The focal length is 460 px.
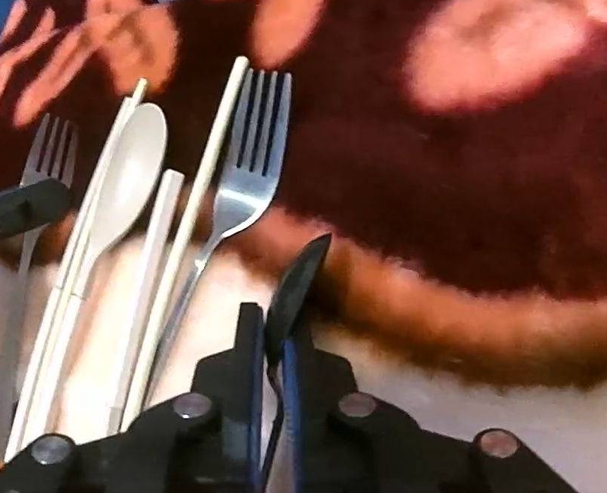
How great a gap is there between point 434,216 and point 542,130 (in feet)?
0.134

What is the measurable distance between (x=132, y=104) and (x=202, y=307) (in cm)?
9.8

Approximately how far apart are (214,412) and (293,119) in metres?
0.103

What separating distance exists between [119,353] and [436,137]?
0.413ft

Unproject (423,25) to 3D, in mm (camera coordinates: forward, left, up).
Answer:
(141, -42, 74)

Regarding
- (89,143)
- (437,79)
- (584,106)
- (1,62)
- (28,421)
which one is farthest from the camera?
(1,62)

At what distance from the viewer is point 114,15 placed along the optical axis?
22.2cm

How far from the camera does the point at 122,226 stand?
16.3 cm

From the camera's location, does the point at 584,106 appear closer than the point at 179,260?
Yes

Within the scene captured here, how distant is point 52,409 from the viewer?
0.159 m

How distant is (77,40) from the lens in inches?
9.03

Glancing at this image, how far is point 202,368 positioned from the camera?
0.097 meters

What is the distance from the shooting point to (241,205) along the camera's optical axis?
151 millimetres

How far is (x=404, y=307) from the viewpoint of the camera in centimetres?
12.1

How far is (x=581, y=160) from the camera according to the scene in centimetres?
10.9

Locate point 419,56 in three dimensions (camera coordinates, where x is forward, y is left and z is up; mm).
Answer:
(138, -39, 61)

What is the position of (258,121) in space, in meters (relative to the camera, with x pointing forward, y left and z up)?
(0.151, 0.015, 0.042)

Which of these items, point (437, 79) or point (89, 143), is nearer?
point (437, 79)

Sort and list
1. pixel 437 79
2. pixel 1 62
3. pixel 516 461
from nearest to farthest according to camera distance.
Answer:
1. pixel 516 461
2. pixel 437 79
3. pixel 1 62

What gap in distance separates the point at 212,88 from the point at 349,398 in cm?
13.3

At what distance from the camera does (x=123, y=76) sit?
0.199 m

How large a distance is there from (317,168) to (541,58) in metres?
0.080

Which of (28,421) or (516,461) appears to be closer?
(516,461)
